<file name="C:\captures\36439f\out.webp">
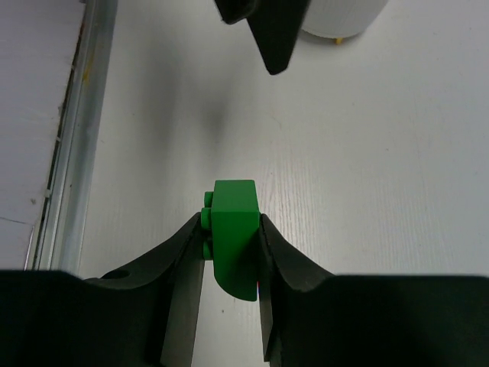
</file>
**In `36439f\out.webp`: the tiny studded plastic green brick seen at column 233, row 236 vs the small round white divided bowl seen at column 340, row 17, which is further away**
the small round white divided bowl

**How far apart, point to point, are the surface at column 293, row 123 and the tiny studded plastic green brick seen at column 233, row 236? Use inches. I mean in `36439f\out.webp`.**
10.4 inches

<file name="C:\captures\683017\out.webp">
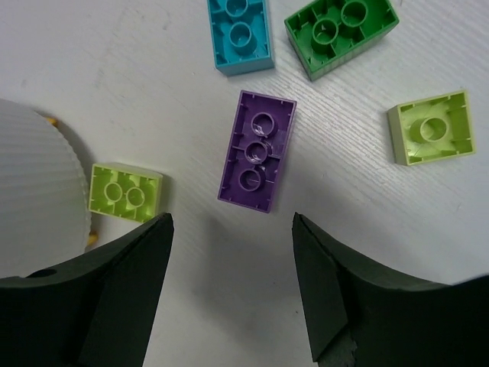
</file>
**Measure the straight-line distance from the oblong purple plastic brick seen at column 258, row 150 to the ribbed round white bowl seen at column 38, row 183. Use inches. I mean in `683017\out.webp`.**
4.9 inches

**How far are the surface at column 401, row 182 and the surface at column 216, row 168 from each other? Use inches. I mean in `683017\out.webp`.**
4.5 inches

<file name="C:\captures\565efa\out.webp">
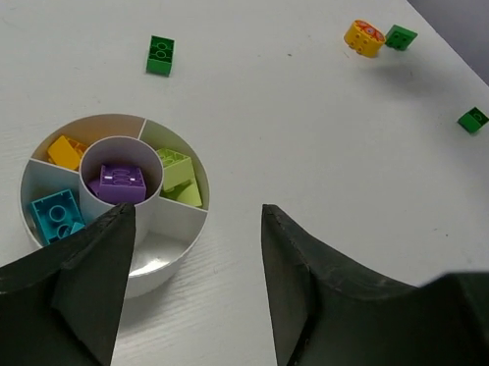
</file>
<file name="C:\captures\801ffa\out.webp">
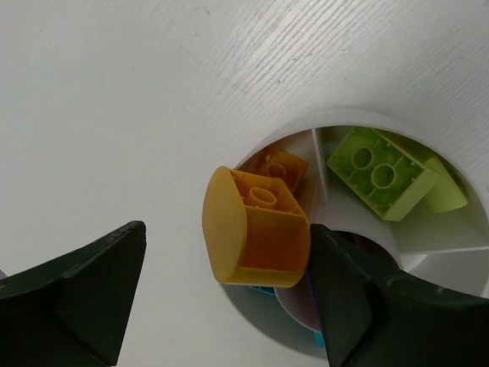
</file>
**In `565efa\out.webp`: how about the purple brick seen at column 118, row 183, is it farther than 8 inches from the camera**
yes

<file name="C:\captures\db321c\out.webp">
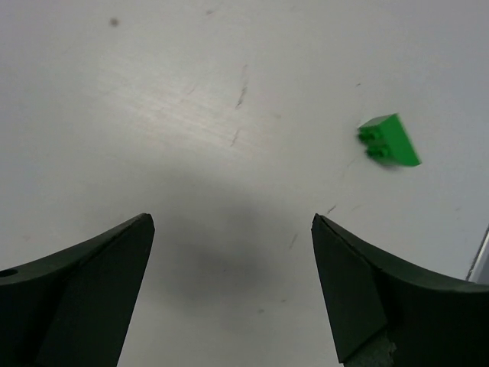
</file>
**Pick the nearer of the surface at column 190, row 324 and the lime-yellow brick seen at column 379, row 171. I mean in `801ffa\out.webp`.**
the lime-yellow brick seen at column 379, row 171

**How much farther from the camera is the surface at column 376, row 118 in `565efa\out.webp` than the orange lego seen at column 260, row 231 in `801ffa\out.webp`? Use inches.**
18.4 inches

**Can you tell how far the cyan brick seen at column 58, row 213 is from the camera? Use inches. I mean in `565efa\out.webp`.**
11.8 inches

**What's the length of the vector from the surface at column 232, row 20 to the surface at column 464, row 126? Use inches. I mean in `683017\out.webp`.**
5.2 inches

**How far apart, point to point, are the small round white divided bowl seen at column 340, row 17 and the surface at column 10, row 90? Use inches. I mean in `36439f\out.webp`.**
15.2 inches

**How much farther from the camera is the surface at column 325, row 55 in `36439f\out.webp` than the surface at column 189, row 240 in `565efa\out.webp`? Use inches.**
2.4 inches

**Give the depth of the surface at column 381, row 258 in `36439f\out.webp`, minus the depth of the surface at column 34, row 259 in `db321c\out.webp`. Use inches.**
3.6 inches

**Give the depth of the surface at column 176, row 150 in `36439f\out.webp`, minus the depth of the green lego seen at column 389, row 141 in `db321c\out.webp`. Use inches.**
3.8 inches

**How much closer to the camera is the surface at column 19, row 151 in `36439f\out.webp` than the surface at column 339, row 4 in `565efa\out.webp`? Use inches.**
16.6 inches

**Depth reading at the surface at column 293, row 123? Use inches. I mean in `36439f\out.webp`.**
14.2 inches

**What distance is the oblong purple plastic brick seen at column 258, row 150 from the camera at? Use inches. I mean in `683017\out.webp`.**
6.8 inches

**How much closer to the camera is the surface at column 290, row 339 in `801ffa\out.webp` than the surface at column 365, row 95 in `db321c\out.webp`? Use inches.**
1.9 inches

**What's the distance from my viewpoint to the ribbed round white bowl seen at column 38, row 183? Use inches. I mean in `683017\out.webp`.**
6.5 inches

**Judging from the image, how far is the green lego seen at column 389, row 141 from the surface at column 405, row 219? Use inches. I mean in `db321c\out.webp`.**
3.4 inches

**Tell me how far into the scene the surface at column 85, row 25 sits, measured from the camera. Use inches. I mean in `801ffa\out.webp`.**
10.8 inches

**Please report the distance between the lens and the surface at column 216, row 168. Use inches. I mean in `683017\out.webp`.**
7.7 inches

